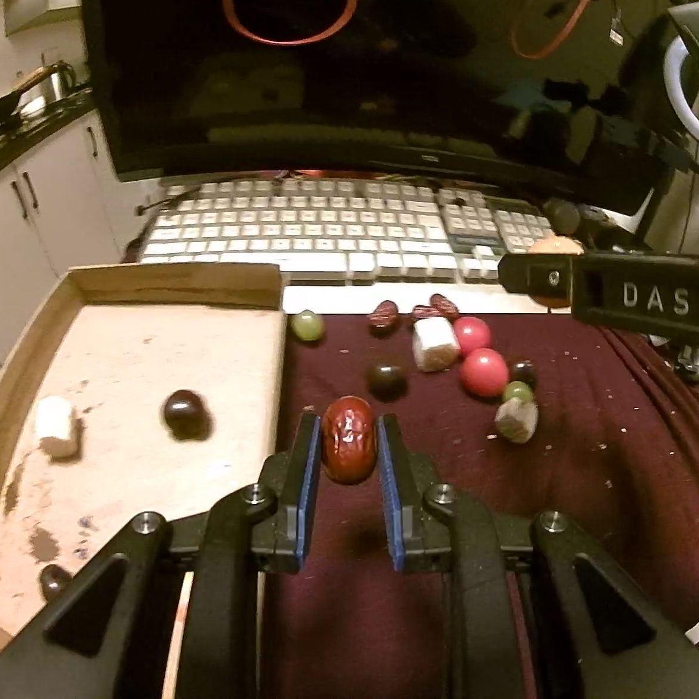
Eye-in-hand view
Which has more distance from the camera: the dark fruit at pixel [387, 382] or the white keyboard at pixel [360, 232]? The white keyboard.
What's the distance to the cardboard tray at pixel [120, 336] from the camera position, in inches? 9.8 inches.
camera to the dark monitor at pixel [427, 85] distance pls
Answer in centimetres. 29.8 centimetres.
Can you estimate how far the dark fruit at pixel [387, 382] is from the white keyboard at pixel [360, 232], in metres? 0.149 metres.
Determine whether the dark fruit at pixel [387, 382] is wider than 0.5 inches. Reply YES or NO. YES.
